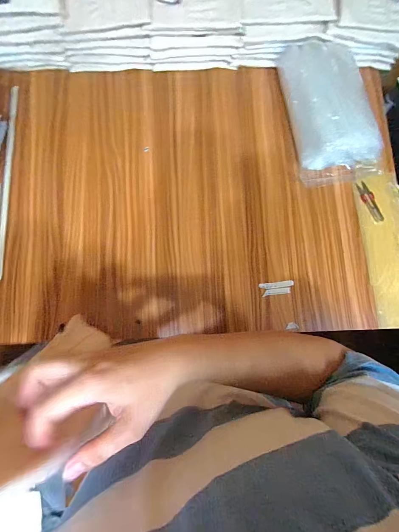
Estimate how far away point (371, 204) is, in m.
0.61
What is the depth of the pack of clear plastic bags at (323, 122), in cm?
60.4
